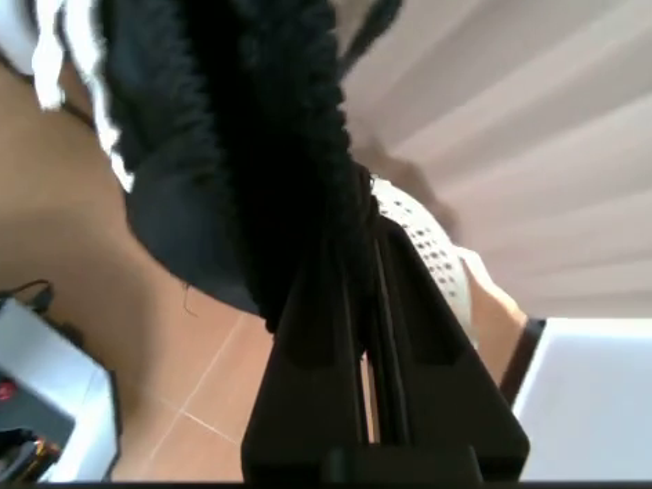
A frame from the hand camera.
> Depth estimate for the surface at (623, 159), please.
approx. 85 cm
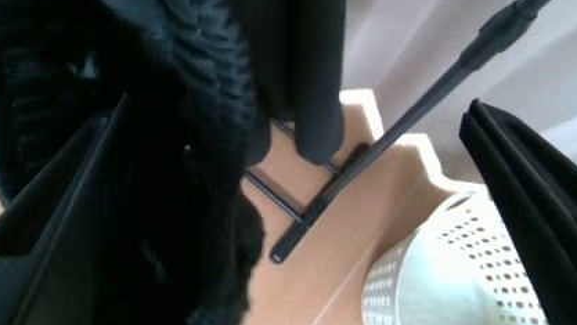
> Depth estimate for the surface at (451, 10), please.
approx. 82 cm
